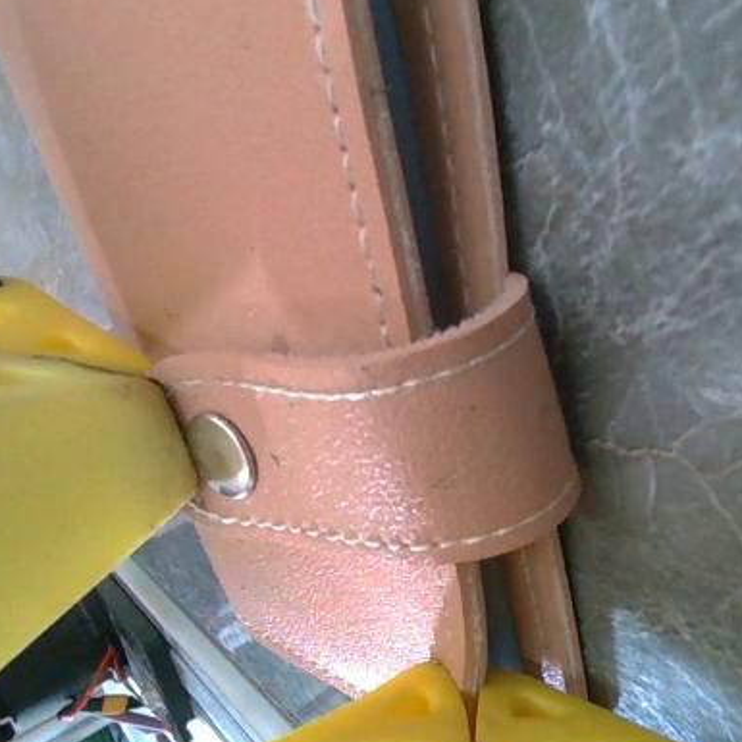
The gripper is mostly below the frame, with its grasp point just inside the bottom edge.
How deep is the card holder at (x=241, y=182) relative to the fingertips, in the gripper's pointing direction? approximately 0.3 in
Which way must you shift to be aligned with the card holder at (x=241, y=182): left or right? left
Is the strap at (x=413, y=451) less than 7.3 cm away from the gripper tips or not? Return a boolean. true
